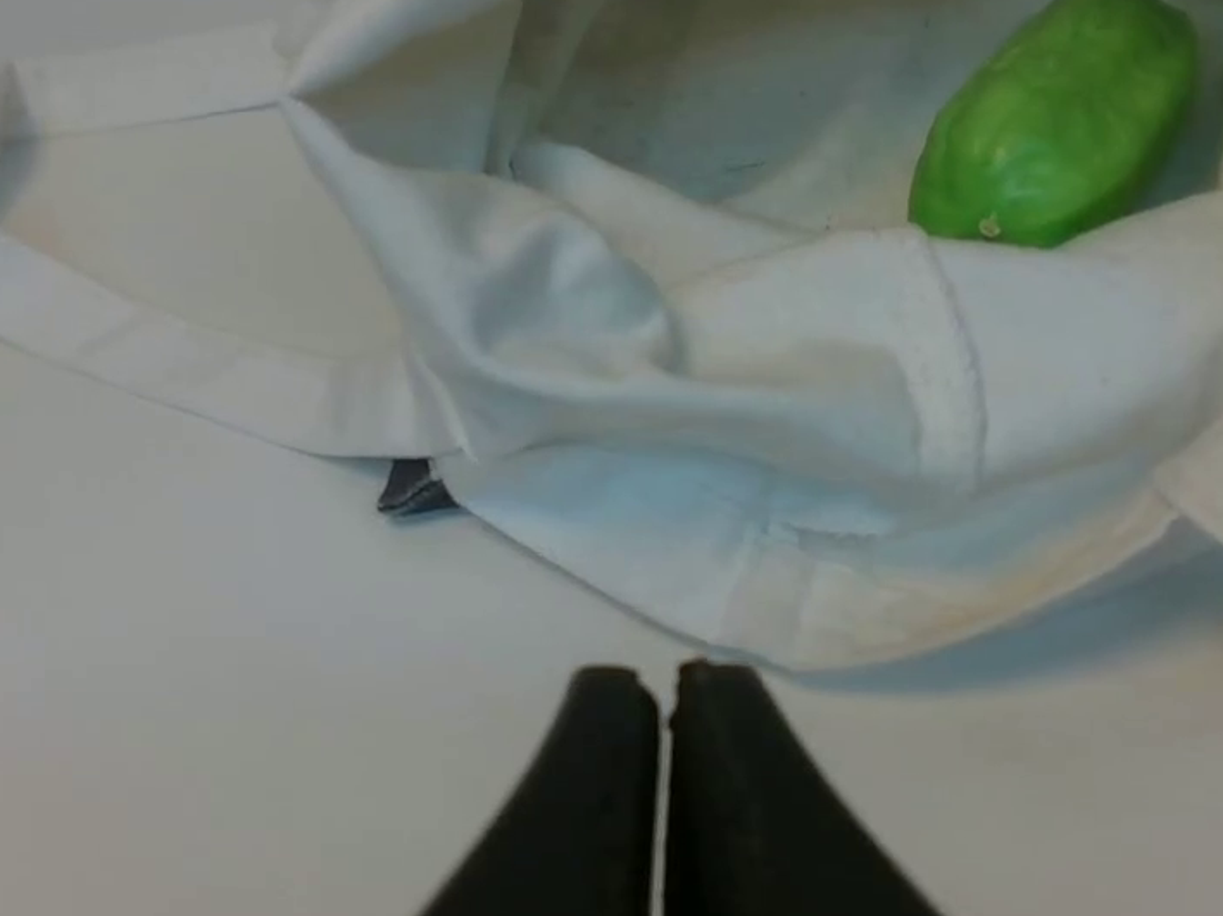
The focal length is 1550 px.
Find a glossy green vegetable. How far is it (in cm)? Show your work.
Pixel: (1058, 126)
Endpoints: (978, 70), (1146, 182)
Span in pixels = sqrt((1146 - 978)**2 + (182 - 70)**2) = 202 px
True span ~ 4.2 cm
Depth = focal length * true span / span in pixels = 1550 * 4.2 / 202 = 32.2 cm
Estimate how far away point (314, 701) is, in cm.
29.4
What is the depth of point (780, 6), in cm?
36.6
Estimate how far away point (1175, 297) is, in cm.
27.1
